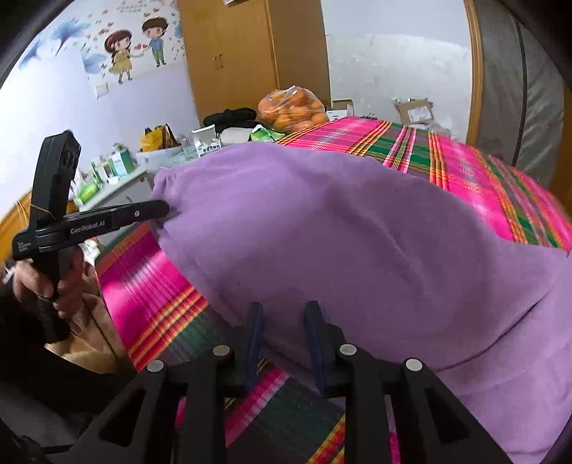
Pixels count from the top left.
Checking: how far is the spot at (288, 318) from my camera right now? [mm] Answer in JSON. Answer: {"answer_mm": 125}
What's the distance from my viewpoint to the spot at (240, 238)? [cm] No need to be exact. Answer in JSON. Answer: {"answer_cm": 18}
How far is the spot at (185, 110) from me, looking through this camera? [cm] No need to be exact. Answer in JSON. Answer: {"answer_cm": 127}
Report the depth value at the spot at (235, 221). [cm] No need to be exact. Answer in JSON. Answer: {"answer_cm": 19}
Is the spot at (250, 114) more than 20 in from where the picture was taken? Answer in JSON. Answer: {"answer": true}
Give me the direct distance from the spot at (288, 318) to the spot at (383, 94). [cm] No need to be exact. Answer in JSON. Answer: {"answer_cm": 149}
